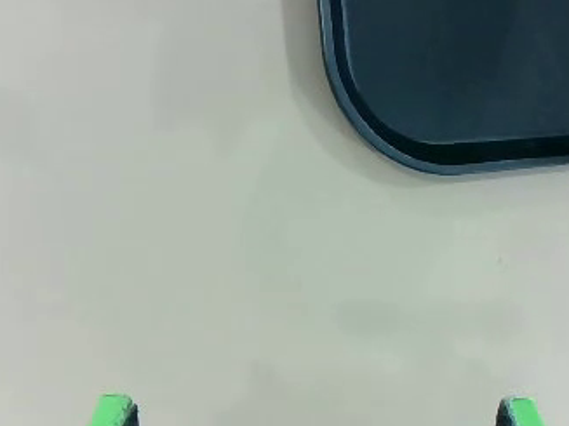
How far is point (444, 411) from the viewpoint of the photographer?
31.1 cm

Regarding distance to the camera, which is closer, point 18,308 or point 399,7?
point 18,308

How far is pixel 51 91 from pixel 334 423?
8.09 inches

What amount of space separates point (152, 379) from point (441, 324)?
0.144m

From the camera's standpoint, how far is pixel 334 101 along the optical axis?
0.937ft

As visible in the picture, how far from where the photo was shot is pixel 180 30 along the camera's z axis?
0.882 feet

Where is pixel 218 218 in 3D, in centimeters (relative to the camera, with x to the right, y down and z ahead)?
(-2.9, 0.2, 27.9)

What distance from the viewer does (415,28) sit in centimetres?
28.7

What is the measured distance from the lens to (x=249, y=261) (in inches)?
11.15

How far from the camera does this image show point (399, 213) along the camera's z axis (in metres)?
0.297

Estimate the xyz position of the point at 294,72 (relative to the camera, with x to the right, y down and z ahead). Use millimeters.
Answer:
(4, -64, 281)

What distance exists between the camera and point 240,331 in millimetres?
285

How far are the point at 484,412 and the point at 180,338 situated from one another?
16.8 centimetres

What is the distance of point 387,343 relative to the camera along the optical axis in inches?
11.85

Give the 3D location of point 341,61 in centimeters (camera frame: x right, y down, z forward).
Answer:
(2.5, -6.8, 27.6)

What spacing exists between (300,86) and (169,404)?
15.8 centimetres

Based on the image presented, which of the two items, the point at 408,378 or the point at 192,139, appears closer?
the point at 192,139

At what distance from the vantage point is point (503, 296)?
12.34 inches

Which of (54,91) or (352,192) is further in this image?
(352,192)

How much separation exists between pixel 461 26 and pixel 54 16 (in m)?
0.192

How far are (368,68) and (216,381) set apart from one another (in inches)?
6.33
